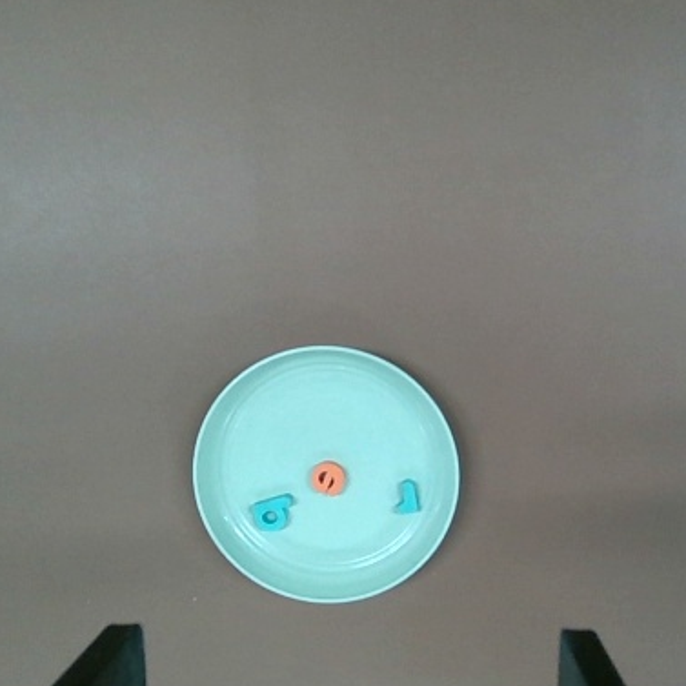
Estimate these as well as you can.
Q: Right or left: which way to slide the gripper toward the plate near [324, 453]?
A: Left, that's it.
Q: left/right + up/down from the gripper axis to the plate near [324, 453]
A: The gripper should go 1.9 inches to the left and 1.3 inches down.
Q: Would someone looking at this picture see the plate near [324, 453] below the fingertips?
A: No.
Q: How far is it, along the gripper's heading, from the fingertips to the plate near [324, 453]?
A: Around 14.8 inches to go.
